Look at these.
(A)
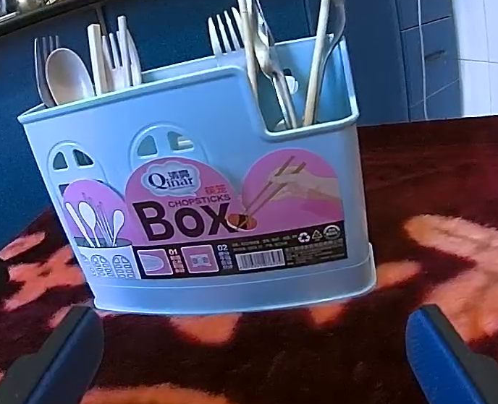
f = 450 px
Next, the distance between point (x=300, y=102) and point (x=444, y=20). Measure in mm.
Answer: approx. 1356 millimetres
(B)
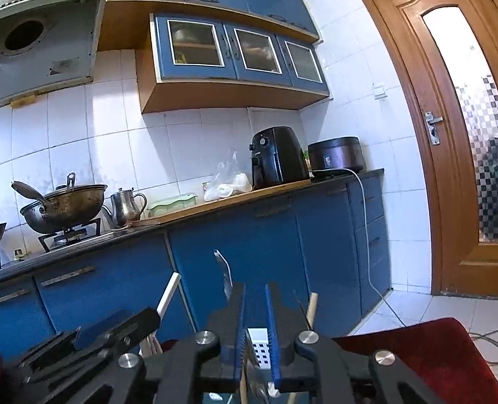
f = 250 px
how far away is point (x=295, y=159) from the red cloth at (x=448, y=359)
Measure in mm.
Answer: approx. 1050 millimetres
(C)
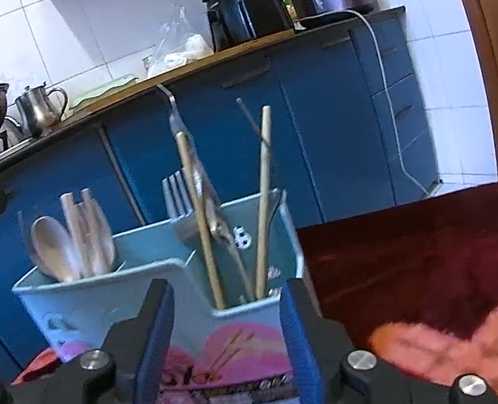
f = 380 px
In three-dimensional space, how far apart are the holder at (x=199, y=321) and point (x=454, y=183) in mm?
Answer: approx. 1620 millimetres
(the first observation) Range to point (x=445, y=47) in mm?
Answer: approx. 1361 millimetres
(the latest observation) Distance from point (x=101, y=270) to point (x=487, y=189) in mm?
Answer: approx. 411 millimetres
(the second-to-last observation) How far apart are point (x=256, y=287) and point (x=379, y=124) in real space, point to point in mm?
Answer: approx. 1162 millimetres
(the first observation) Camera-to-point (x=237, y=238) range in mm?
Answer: approx. 238 millimetres
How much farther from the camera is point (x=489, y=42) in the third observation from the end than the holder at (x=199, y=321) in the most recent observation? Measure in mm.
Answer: 1137 millimetres
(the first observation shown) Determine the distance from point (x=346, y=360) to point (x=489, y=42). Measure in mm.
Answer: approx. 1523 millimetres
